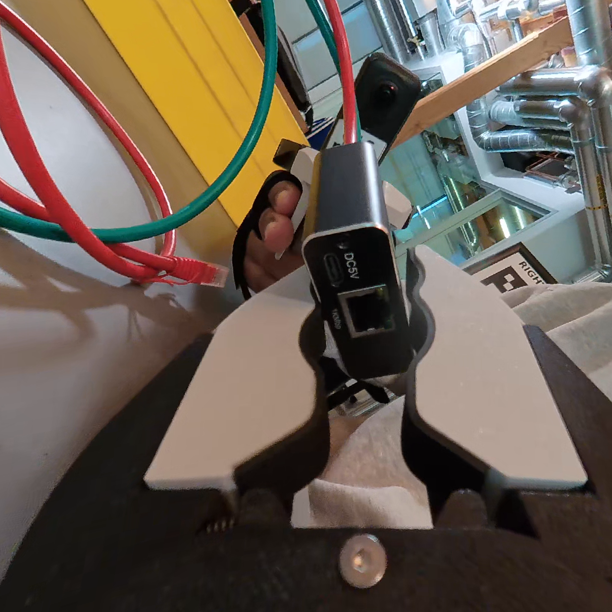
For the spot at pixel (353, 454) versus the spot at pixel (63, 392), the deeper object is the spot at pixel (353, 454).
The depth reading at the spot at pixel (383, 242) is 10 centimetres.
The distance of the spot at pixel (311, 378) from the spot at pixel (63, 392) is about 9 centimetres.
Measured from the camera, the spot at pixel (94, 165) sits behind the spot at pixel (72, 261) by 5 centimetres.
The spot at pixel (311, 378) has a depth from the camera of 8 centimetres.
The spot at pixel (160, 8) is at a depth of 34 centimetres.
